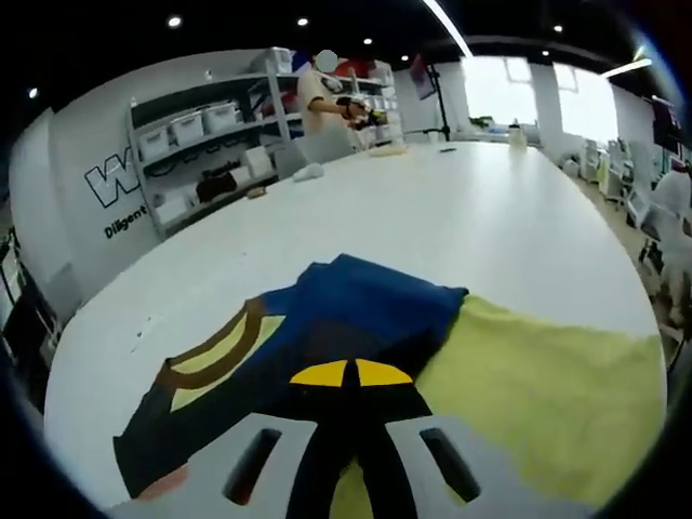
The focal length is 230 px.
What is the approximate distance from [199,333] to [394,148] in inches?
49.16

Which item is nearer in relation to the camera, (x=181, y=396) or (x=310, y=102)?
(x=181, y=396)

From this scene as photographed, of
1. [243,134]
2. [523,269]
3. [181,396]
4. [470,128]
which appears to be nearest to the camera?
[181,396]

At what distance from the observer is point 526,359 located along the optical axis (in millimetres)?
113

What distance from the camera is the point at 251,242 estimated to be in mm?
399

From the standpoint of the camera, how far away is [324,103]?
1.162 m

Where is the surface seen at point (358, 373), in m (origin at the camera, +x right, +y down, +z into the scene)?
(0.003, 0.048, 0.088)

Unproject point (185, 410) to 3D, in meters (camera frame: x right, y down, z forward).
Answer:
(-0.132, 0.121, 0.116)

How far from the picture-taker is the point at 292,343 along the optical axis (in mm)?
169

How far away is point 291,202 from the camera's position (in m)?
0.591

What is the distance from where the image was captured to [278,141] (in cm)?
259.5

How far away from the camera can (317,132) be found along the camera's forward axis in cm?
128.0

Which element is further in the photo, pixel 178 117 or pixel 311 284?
pixel 178 117

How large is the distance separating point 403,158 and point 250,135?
90.43 inches

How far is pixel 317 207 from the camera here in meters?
0.498

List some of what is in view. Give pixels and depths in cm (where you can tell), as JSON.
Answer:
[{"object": "white table", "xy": [454, 216], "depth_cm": 32.3}, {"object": "person", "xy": [324, 91], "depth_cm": 123.5}, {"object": "pale yellow template cloth", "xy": [541, 400]}]

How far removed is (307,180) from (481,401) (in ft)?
2.922

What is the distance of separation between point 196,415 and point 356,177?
0.704m
